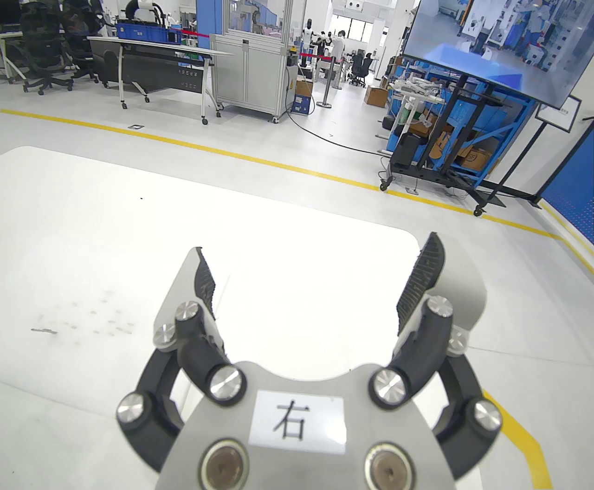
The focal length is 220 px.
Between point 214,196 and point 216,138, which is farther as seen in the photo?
point 216,138

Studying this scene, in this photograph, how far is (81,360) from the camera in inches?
8.85

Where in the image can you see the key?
(43, 331)

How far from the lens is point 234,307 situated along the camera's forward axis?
0.993 ft

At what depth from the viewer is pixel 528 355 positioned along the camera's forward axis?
3.359ft

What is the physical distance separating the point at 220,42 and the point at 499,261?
3626 mm

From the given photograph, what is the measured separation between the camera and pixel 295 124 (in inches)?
123.56

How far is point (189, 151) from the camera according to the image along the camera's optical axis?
82.31 inches

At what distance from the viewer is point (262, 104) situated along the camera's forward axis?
117.06 inches

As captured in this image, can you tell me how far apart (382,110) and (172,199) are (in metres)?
5.51

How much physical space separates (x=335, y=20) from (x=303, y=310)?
736.6cm

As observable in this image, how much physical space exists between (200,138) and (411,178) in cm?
231.2

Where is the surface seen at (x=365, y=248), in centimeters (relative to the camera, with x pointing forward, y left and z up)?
(42.9, -13.4, -3.2)

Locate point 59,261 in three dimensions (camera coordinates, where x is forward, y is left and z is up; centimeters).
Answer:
(30.4, 35.7, -4.6)

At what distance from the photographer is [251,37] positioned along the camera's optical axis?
8.205 ft

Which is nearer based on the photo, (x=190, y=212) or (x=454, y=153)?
(x=190, y=212)

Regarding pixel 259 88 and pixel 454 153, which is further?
pixel 259 88

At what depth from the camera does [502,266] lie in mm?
1517
